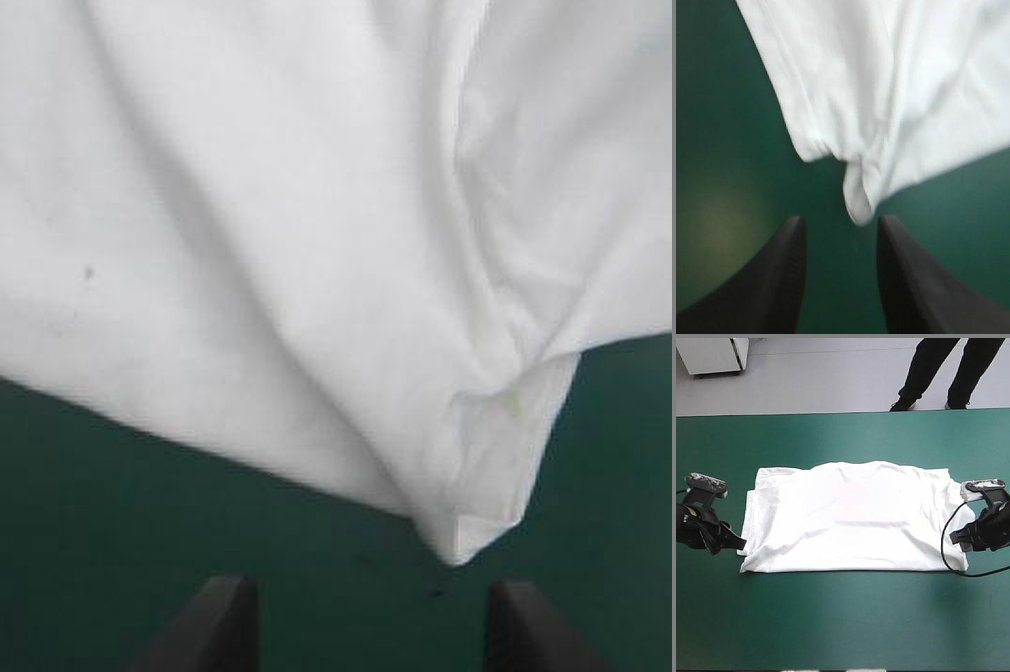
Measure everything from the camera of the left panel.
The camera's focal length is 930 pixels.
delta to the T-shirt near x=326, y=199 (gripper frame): Left by 0.9 centimetres, up by 4.3 centimetres, forward by 10.1 centimetres.
